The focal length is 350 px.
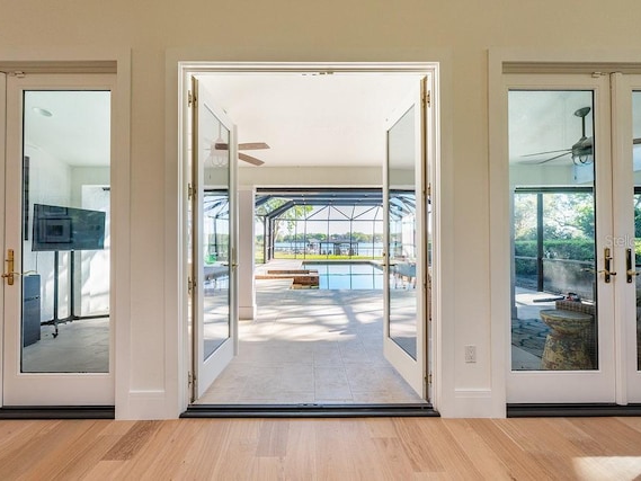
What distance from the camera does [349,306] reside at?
256 inches

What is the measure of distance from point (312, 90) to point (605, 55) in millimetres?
2223

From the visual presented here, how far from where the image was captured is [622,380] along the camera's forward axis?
2.48 meters

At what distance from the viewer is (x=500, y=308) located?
2379mm

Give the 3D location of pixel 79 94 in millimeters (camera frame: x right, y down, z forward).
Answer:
(-1730, -1049, 2440)

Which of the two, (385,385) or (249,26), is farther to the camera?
(385,385)

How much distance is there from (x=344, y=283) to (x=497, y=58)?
9.55m

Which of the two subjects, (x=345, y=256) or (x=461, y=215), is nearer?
(x=461, y=215)

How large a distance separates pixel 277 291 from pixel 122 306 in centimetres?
615

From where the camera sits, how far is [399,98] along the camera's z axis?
3.54 metres

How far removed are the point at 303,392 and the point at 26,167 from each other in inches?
103

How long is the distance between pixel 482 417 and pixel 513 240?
1228 mm

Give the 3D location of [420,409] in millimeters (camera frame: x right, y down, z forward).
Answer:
(688, 1164, 2411)

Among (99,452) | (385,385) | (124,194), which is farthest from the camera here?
(385,385)

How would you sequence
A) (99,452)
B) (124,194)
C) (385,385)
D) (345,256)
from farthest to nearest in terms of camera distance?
1. (345,256)
2. (385,385)
3. (124,194)
4. (99,452)

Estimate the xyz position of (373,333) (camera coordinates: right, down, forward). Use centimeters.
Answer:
(69, 123, 457)

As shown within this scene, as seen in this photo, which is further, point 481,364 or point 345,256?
point 345,256

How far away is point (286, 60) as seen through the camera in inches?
91.4

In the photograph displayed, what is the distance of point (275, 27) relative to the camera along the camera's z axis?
233 cm

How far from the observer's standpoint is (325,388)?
2801mm

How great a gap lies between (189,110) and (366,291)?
6.74 meters

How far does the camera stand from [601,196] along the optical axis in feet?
8.34

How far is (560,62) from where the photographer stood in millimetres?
2415
